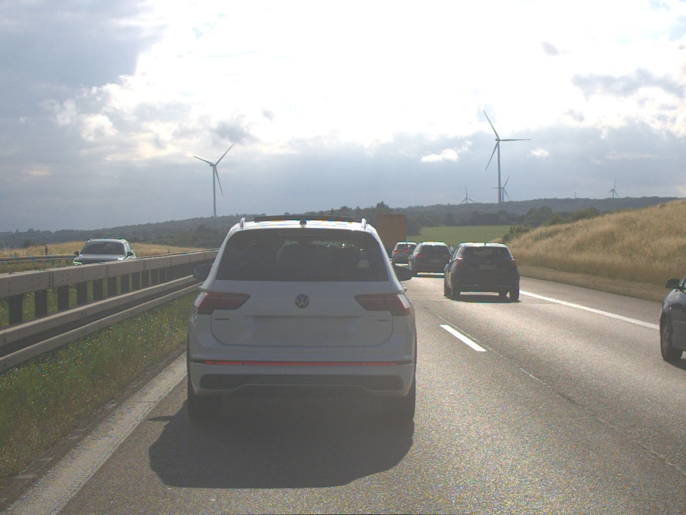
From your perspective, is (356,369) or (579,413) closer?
(356,369)

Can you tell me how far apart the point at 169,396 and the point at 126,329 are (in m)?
2.85

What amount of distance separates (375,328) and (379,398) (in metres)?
0.51

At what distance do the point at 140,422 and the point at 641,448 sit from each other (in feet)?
13.2

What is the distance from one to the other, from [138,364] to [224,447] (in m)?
5.30

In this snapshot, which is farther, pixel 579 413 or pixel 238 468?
pixel 579 413

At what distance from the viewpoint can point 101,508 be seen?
8183mm

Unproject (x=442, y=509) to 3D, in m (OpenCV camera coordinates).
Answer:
(0.56, 1.41, 8.28)

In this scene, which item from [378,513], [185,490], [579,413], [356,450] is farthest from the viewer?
[579,413]

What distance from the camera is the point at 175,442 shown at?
1089 centimetres

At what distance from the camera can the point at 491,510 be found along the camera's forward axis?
8275mm

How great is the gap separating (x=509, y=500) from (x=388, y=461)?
1.62 meters

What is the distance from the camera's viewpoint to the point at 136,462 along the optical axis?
9.89 meters

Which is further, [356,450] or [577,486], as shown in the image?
[356,450]

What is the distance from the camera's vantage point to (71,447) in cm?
1069

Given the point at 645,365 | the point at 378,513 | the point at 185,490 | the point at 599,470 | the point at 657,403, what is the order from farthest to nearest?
1. the point at 645,365
2. the point at 657,403
3. the point at 599,470
4. the point at 185,490
5. the point at 378,513

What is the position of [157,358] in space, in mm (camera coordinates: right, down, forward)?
(-2137, 1165, 16975)

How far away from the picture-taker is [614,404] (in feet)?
44.6

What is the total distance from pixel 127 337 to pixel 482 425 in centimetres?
552

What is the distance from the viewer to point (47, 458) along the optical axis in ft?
33.2

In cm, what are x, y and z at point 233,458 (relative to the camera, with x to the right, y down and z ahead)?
(-77, 140, 1031)

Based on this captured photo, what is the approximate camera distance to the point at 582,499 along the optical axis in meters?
8.64

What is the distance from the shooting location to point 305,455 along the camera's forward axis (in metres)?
10.4
